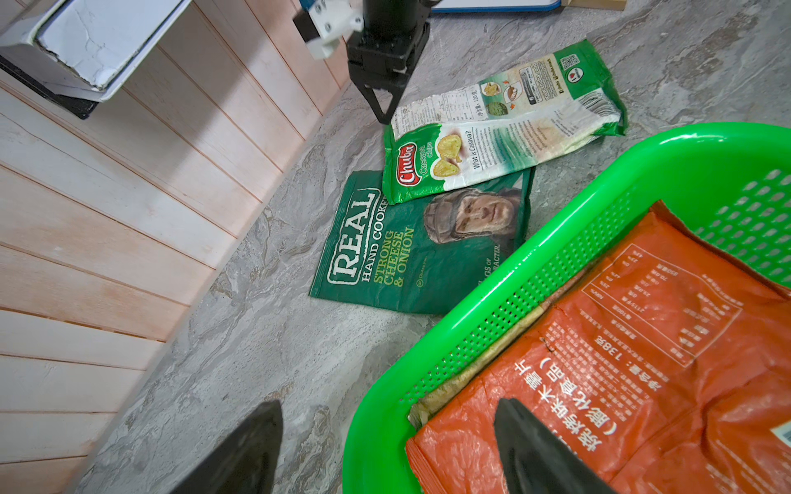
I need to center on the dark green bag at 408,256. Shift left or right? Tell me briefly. Pretty sure it's right.
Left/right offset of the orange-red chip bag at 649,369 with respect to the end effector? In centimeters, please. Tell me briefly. Approximately 18.3 cm right.
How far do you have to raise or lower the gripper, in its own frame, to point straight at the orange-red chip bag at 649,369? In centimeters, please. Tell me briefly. It's 6.8 cm down in the gripper's frame.
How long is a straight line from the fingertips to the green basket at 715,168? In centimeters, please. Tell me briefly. The green basket is 28.0 cm away.
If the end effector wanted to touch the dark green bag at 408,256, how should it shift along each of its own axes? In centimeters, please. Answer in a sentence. The gripper should go 2.3 cm right, 6.9 cm down and 23.7 cm forward.
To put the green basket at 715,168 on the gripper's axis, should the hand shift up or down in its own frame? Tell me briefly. It's up in the gripper's frame.
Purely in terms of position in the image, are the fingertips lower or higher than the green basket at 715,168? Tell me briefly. In the image, the fingertips appear lower than the green basket at 715,168.
